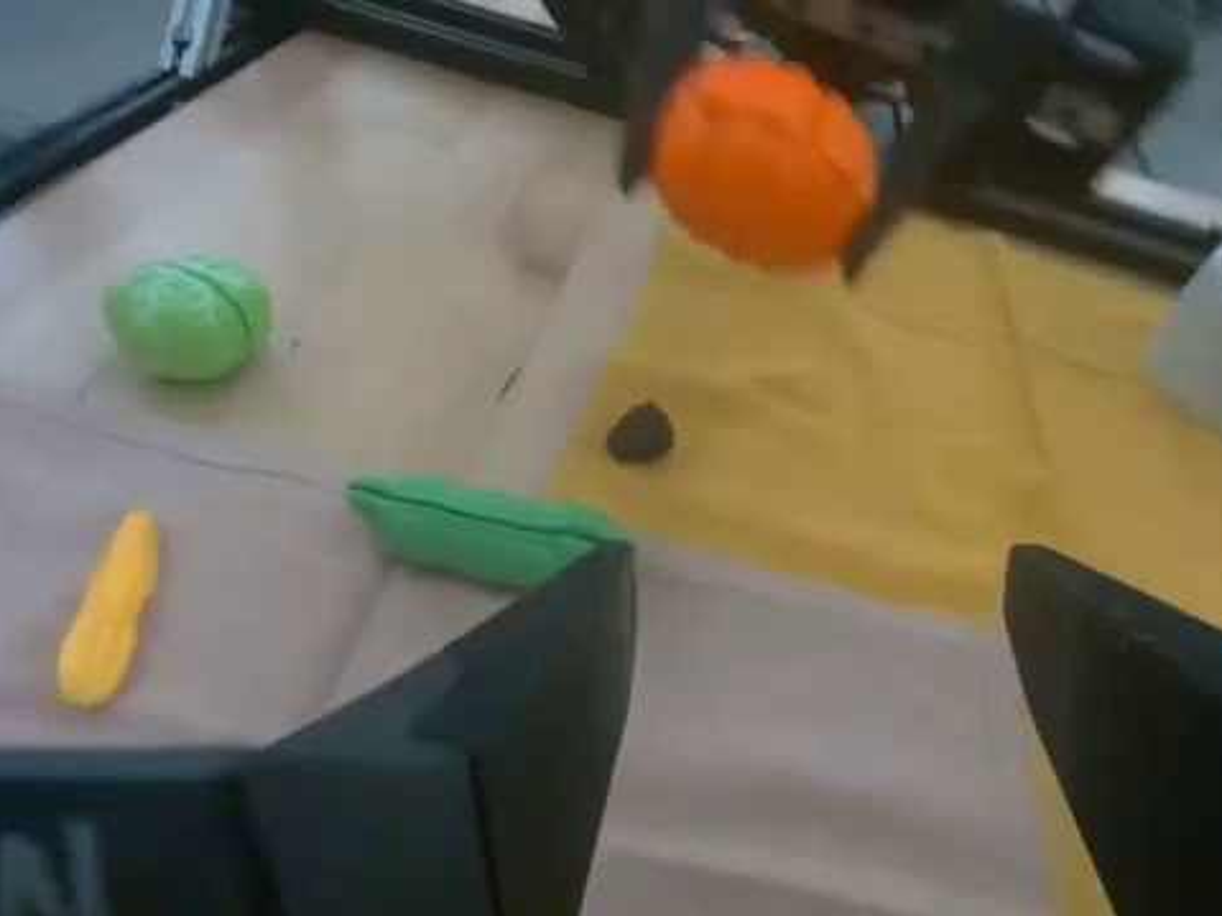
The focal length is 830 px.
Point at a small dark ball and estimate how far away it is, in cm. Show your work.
Location: (641, 435)
Endpoints: (619, 460), (664, 414)
Apparent span = sqrt((664 - 619)**2 + (460 - 414)**2) = 64 px
Physical span ~ 2.6 cm
Distance from the camera = focal length * physical span / apparent span = 830 * 2.6 / 64 = 33.7 cm
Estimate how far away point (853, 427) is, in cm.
39.4
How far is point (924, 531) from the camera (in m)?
0.358
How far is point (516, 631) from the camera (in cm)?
8.0
